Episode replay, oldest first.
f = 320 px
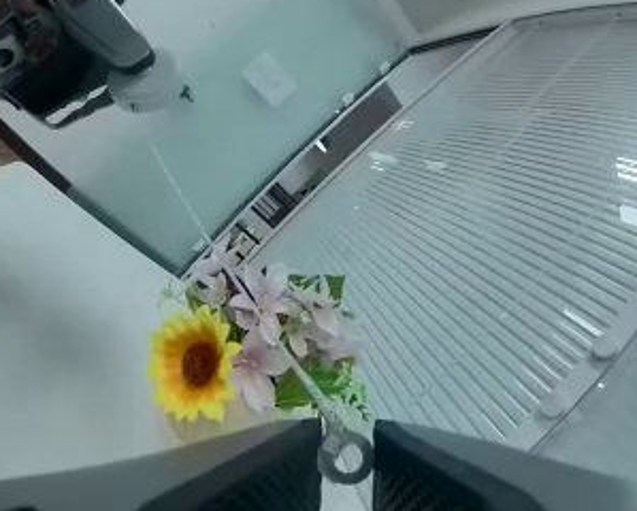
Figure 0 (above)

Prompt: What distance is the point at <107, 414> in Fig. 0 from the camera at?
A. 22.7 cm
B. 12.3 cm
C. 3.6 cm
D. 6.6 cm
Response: A

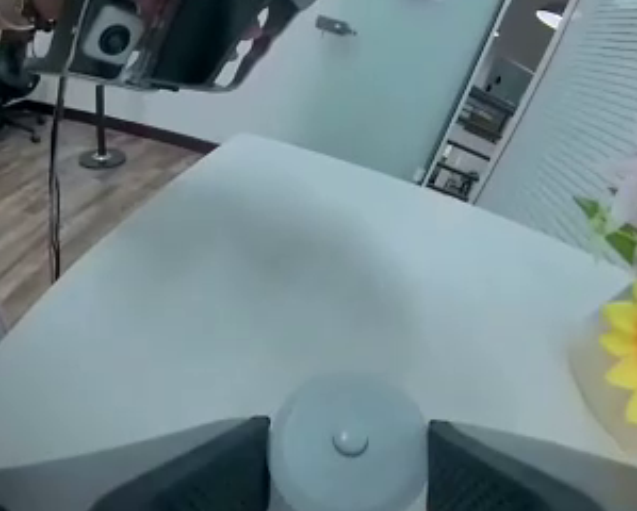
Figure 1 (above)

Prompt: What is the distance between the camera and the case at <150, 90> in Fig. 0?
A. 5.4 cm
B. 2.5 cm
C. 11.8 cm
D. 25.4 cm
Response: D

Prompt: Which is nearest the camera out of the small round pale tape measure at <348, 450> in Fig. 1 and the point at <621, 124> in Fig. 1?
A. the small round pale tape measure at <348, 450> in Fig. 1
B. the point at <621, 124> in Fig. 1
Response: A

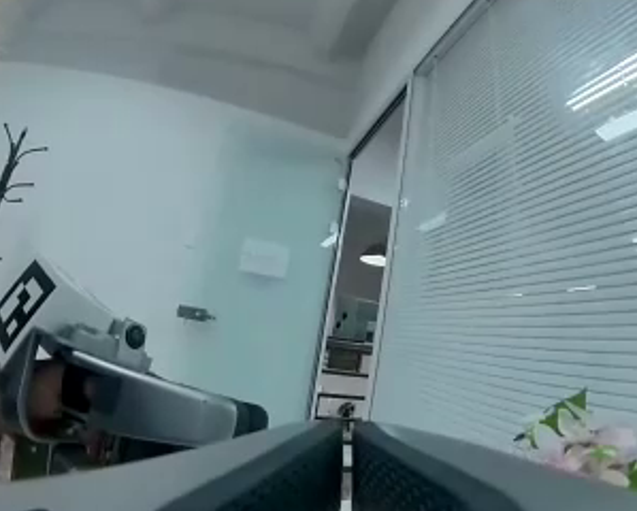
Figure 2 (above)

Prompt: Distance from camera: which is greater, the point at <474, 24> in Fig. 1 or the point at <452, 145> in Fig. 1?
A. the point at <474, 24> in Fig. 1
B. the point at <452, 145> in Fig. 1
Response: B

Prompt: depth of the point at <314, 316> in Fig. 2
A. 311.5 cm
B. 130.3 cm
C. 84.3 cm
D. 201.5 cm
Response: D

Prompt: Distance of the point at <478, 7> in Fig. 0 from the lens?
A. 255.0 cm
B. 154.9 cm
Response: B

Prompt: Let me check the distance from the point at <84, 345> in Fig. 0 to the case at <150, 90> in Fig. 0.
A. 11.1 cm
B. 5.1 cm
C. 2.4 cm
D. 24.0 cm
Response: D

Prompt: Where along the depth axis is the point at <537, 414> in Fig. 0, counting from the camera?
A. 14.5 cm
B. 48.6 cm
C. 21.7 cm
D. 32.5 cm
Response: D

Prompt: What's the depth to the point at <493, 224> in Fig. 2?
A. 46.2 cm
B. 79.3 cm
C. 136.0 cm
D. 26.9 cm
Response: B

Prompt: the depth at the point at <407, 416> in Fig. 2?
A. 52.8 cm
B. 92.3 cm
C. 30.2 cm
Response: B

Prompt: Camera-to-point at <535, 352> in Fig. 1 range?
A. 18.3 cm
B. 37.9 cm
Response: A

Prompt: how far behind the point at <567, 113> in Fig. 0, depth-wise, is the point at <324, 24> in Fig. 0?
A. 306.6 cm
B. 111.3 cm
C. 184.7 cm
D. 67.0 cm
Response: B

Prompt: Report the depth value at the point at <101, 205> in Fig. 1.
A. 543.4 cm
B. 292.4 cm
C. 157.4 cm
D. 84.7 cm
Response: C

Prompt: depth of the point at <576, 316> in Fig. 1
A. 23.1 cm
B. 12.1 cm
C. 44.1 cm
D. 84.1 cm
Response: A

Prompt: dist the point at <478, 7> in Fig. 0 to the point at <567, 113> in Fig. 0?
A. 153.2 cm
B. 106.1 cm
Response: A

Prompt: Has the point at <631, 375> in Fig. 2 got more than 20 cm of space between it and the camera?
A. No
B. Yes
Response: B

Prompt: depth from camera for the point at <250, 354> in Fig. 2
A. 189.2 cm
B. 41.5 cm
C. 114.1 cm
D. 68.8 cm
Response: A

